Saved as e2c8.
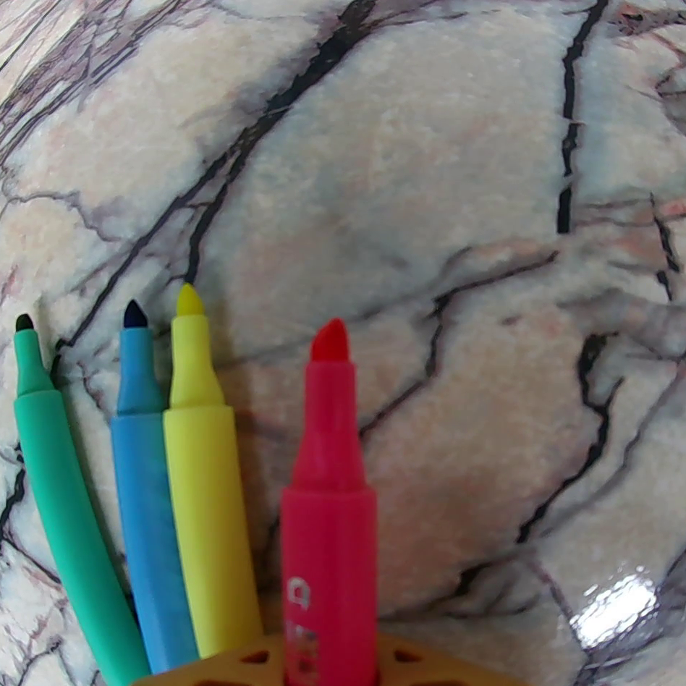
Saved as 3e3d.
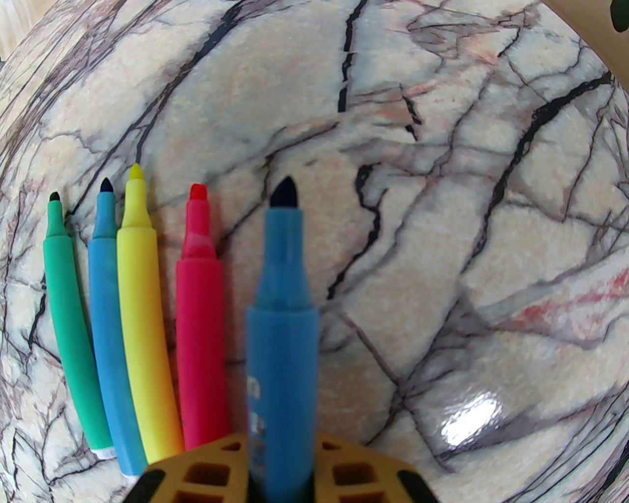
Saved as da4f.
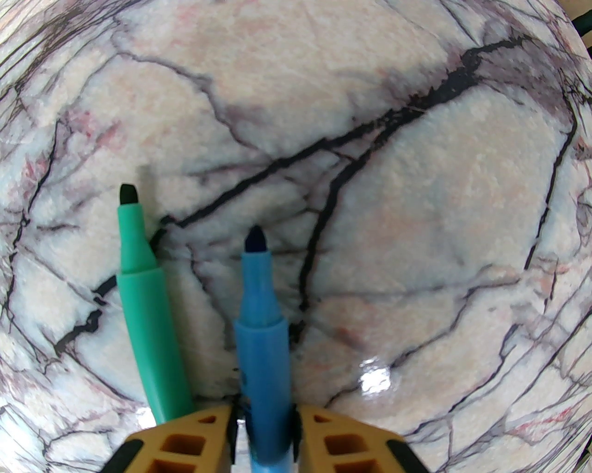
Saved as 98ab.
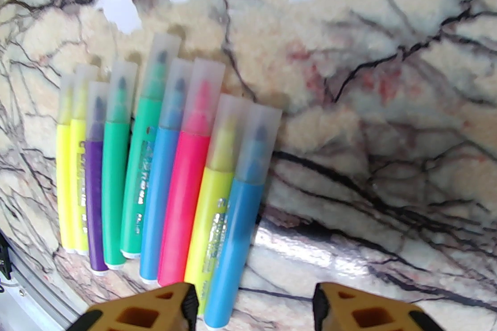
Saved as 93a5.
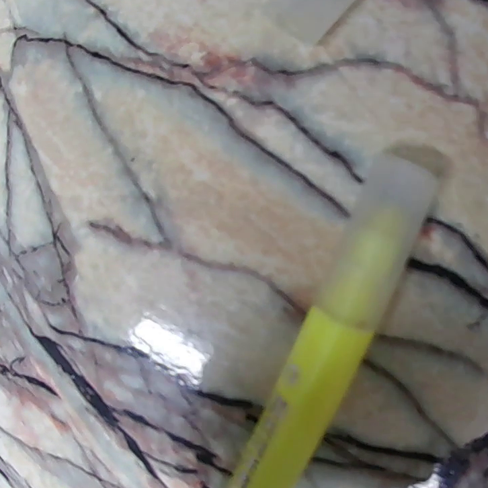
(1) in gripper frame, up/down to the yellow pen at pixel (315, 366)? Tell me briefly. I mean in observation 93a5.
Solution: Estimate: 0.021 metres up.
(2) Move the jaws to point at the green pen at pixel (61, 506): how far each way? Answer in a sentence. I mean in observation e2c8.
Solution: You'd go 0.070 metres to the left and 0.008 metres up.
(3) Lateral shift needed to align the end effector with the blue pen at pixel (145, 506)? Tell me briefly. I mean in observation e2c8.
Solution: Best guess: 0.042 metres to the left.
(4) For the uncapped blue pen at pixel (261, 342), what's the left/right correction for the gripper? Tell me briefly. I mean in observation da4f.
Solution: Should be 0.004 metres to the left.
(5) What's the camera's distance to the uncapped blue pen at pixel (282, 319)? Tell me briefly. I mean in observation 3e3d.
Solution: Depth: 0.056 metres.
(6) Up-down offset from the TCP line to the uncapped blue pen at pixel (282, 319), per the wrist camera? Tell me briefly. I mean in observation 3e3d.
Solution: 0.049 metres up.
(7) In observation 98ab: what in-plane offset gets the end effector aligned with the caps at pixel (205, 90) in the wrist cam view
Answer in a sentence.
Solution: I'd say 0.027 metres to the left and 0.035 metres up.
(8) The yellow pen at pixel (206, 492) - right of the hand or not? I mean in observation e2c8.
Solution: no
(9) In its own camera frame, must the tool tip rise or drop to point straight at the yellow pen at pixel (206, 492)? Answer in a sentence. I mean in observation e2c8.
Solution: Move up in the image.
